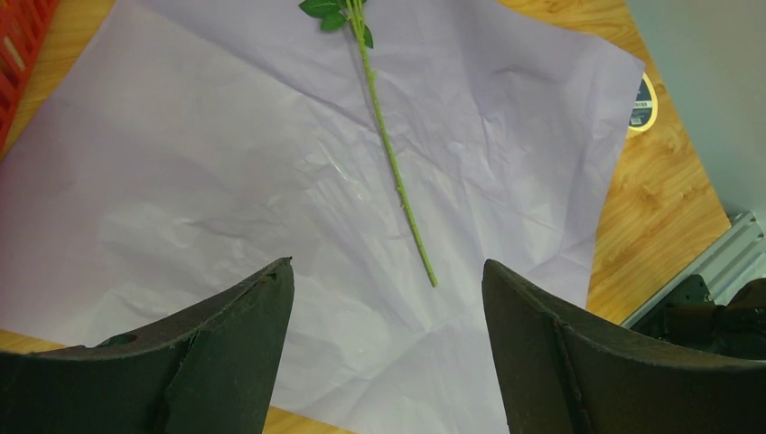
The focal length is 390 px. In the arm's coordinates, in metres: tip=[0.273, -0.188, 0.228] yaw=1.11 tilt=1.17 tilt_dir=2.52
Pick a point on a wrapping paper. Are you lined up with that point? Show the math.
Wrapping paper: at (195, 166)
Going straight down, the gripper lands at: (298, 297)
Gap right in the image ~ -0.095 m
Gap up in the image ~ 0.107 m
Image right, in the arm's axes = (cos(yaw), sin(yaw)) = (cos(1.11), sin(1.11)) = (0.445, 0.896)
Image up, in the arm's axes = (-sin(yaw), cos(yaw)) = (-0.896, 0.445)
Move = gap right * image right + gap up * image up = -0.095 * (0.445, 0.896) + 0.107 * (-0.896, 0.445) = (-0.138, -0.038) m
Goal = tip + move = (0.273, -0.188) + (-0.138, -0.038) = (0.135, -0.226) m
Length of the move = sqrt((-0.138)**2 + (-0.038)**2) = 0.143 m
Lined up (within 0.02 m)? 0.143 >= 0.02, so no
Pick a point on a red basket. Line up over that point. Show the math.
Red basket: at (20, 47)
Going straight down, the gripper lands at: (298, 297)
Gap right in the image ~ -0.212 m
Gap up in the image ~ 0.167 m
Image right, in the arm's axes = (cos(yaw), sin(yaw)) = (cos(1.11), sin(1.11)) = (0.445, 0.896)
Image up, in the arm's axes = (-sin(yaw), cos(yaw)) = (-0.896, 0.445)
Move = gap right * image right + gap up * image up = -0.212 * (0.445, 0.896) + 0.167 * (-0.896, 0.445) = (-0.244, -0.116) m
Goal = tip + move = (0.273, -0.188) + (-0.244, -0.116) = (0.029, -0.304) m
Length of the move = sqrt((-0.244)**2 + (-0.116)**2) = 0.270 m
Already lined up (within 0.02 m)? 0.270 >= 0.02, so no
